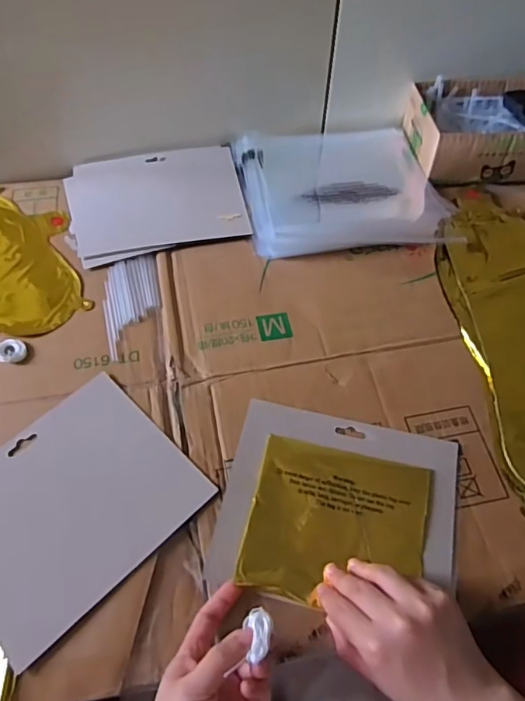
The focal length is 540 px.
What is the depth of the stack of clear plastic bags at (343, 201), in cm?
67.0
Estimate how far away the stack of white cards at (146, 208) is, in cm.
65.6
